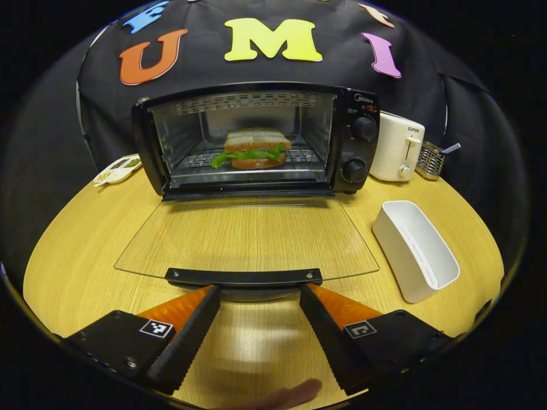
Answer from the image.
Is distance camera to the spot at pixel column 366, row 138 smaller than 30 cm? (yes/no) Yes.
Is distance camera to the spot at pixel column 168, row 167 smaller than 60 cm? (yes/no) Yes.
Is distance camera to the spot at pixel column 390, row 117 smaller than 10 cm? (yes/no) No.
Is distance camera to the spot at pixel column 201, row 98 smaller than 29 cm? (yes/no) Yes.
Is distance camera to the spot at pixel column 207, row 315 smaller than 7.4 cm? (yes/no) No.
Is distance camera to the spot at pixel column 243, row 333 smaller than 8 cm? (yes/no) No.
